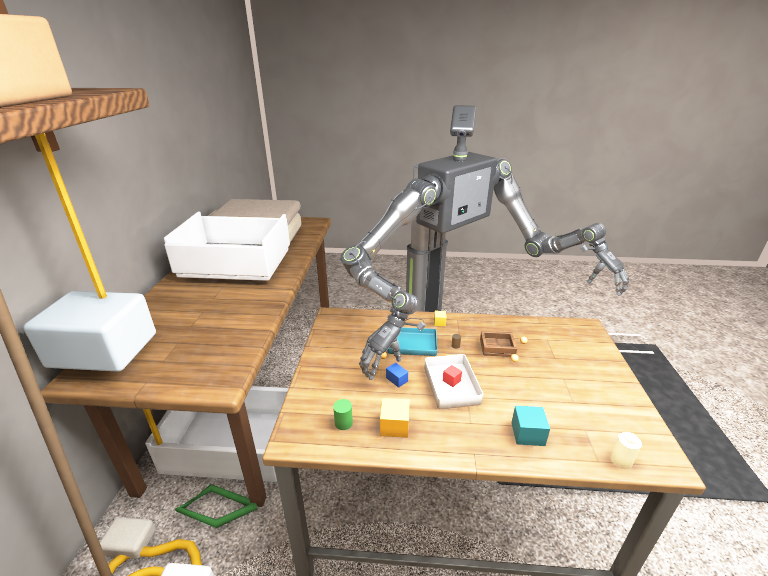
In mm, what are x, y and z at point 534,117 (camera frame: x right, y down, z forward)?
(1313, -1487, 3666)

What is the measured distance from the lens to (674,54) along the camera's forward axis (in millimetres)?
3355

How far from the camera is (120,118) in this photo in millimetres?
1966

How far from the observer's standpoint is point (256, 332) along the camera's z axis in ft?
6.116

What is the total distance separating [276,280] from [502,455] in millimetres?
1469

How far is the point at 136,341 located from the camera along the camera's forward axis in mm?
1602

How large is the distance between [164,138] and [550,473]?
243.2 cm

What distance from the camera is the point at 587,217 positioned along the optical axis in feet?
13.389

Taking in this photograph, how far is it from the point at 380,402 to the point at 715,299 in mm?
3523

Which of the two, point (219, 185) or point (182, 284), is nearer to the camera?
point (182, 284)

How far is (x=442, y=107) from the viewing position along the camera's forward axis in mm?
3682

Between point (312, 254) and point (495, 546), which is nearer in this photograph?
point (495, 546)

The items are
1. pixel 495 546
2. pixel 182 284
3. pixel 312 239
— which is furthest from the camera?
pixel 312 239

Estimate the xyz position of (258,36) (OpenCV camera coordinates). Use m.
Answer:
(-1.049, -2.102, 3.513)

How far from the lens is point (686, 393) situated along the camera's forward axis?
259.2 cm

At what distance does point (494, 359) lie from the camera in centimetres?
167.5

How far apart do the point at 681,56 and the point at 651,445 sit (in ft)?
11.374

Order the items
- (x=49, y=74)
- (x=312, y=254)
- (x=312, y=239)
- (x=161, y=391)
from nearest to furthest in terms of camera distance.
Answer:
(x=49, y=74) < (x=161, y=391) < (x=312, y=254) < (x=312, y=239)

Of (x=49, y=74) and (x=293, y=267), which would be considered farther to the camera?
(x=293, y=267)

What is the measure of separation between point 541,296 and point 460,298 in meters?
0.701

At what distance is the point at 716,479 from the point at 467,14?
11.465 feet

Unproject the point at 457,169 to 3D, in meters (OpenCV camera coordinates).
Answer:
(0.319, -0.515, 1.826)

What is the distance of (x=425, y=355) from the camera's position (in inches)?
66.60
